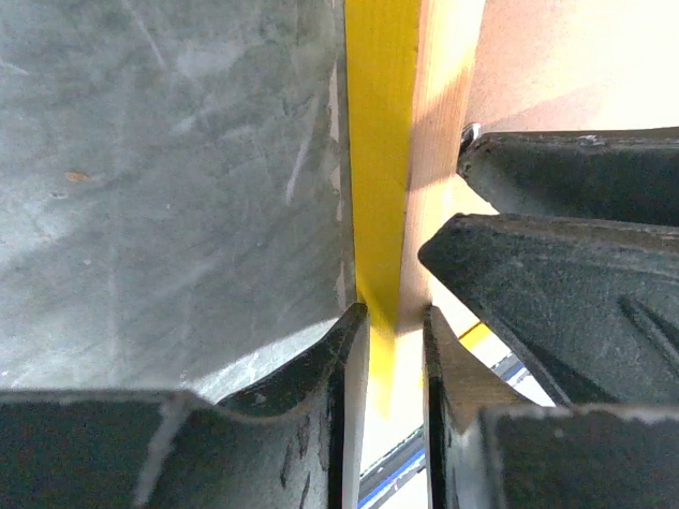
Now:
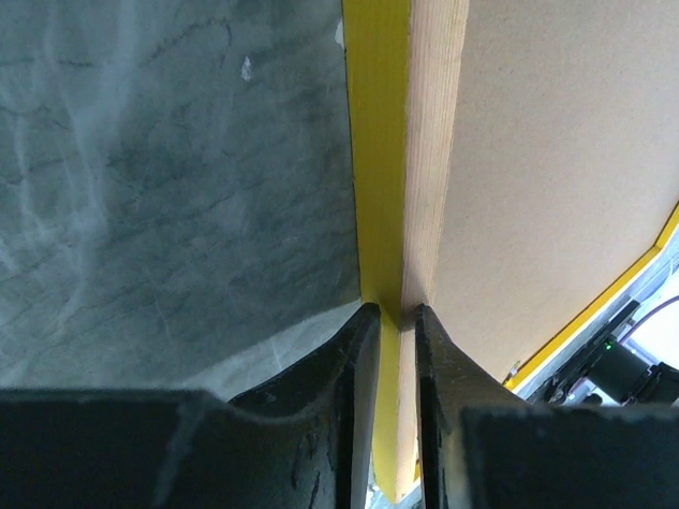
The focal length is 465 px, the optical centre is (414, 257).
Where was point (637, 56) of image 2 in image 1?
out of view
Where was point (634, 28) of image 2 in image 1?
out of view
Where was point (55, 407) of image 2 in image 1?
on the gripper
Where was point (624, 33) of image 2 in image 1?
out of view
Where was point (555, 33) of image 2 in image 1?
out of view
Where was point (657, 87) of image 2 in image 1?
out of view
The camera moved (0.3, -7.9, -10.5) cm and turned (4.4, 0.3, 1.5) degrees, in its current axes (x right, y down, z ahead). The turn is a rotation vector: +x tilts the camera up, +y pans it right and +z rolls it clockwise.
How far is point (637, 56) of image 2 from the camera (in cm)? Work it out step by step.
Same point in image 1: out of view, so can't triangulate
Depth ≈ 18.5 cm
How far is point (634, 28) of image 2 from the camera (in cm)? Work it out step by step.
Same point in image 1: out of view, so can't triangulate
Depth ≈ 17.0 cm
